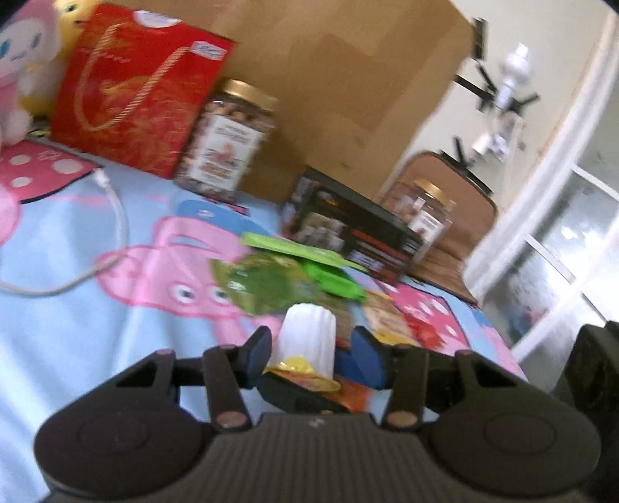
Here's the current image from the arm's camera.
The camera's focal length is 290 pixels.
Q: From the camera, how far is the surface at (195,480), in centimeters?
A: That's 3.8 cm.
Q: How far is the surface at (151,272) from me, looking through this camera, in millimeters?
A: The surface at (151,272) sits about 192 mm away.
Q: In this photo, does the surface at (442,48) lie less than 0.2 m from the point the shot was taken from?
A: No
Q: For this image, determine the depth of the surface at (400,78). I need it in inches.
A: Approximately 17.0 in.
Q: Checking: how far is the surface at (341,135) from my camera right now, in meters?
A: Maybe 0.488 m.
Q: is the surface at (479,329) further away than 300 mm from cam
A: Yes
